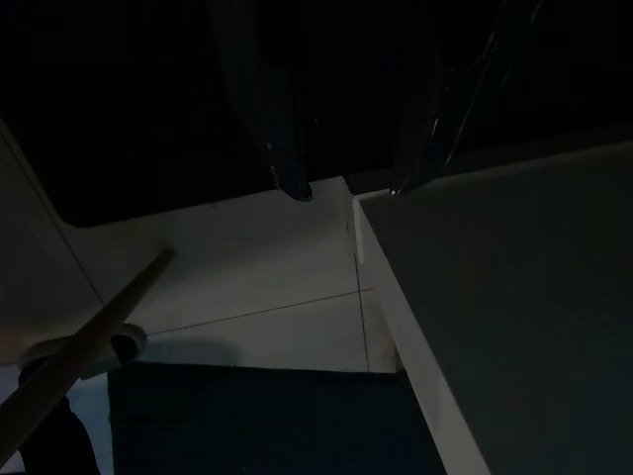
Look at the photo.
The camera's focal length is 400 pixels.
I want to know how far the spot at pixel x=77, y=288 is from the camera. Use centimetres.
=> 69.1 centimetres.
